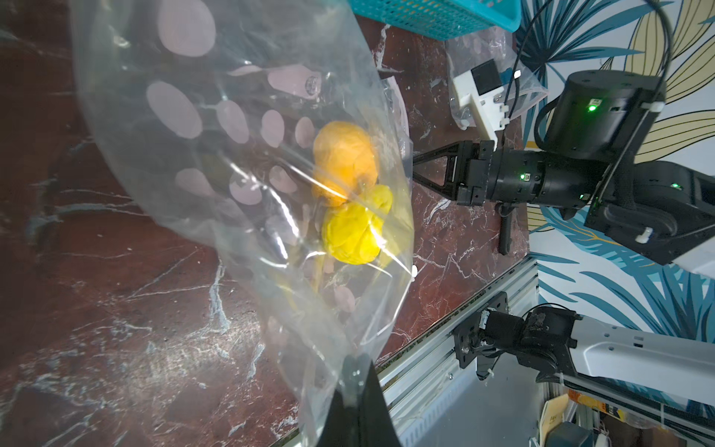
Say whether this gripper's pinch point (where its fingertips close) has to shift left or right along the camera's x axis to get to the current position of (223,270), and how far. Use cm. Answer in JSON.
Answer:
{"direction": "left", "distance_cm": 11.8}

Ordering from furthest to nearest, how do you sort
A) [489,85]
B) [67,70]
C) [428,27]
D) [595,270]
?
1. [595,270]
2. [428,27]
3. [489,85]
4. [67,70]

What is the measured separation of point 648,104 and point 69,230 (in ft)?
1.47

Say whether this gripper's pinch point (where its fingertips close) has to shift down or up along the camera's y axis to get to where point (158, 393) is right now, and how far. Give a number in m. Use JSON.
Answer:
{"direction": "down", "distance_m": 0.074}

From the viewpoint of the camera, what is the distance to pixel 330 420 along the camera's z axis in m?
0.07

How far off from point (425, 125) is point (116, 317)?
0.41 metres

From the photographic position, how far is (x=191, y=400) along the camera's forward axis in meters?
0.21

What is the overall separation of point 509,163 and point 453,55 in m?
0.27

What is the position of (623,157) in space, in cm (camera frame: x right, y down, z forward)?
(24.3, -5.5, 22.7)

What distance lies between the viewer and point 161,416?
19.6cm

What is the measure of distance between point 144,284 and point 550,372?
526 millimetres

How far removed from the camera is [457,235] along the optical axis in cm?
45.3

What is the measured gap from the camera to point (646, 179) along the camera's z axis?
23.2 centimetres

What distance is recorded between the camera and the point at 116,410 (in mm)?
179

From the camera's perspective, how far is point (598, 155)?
0.24 metres

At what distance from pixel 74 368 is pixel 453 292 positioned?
1.496ft

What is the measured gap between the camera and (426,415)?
1.290ft

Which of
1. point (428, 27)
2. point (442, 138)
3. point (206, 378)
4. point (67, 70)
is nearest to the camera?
point (67, 70)

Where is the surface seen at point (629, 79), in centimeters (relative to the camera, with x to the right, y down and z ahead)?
(24.2, -11.8, 22.1)

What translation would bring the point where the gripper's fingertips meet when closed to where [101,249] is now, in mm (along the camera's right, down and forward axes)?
(-179, -33, 79)

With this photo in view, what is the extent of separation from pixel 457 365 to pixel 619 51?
0.67 m

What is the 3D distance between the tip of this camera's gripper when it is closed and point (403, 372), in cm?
31.7

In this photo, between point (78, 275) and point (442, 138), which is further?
point (442, 138)

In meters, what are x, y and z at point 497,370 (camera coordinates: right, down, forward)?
(0.304, 0.300, 0.540)

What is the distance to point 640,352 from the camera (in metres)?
0.31

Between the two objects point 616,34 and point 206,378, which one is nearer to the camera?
point 206,378

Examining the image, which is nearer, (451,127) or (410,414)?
(410,414)
